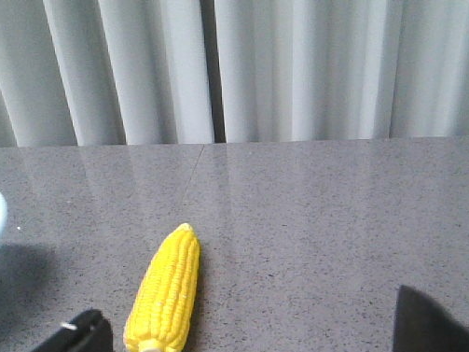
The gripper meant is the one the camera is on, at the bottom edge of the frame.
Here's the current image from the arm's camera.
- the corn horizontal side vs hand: left
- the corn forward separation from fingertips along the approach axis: 9.0 inches
